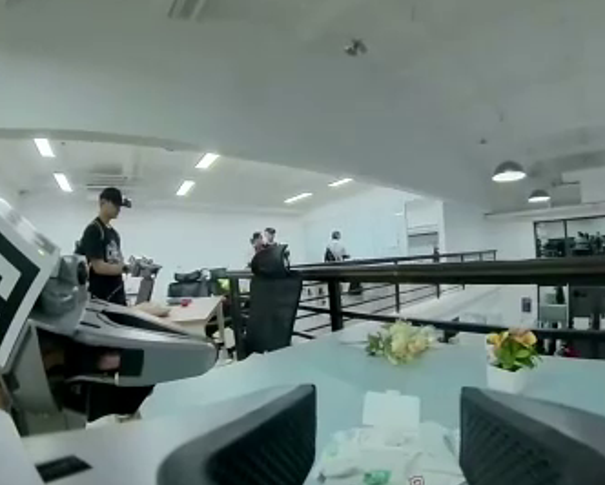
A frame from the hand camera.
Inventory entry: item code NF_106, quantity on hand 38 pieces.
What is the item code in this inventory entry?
NF_106
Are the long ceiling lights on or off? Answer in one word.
On
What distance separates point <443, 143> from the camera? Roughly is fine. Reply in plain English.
Roughly 4.2 meters from the viewpoint.
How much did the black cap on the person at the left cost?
The photo can't show what the cap cost.
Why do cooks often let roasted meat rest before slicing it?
Resting helps the meat hold on to its juices, so less runs out when it's cut.
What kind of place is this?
It's a bright indoor workspace with white walls, black railings and a few people in it.
